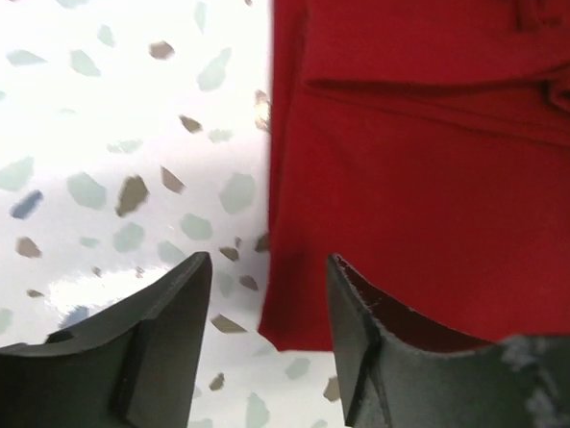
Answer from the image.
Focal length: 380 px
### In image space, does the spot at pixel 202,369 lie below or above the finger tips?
below

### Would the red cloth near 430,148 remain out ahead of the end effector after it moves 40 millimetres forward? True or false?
true

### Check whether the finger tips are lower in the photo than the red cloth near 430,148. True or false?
true

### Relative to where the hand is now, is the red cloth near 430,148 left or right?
right

